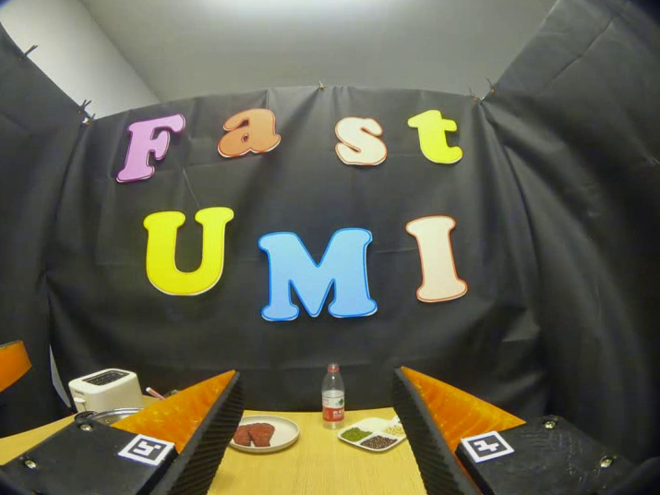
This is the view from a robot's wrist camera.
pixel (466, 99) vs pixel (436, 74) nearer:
pixel (466, 99)
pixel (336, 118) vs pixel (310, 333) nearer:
pixel (310, 333)
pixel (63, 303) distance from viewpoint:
28.6 inches
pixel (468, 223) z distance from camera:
36.2 inches
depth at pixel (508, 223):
34.5 inches
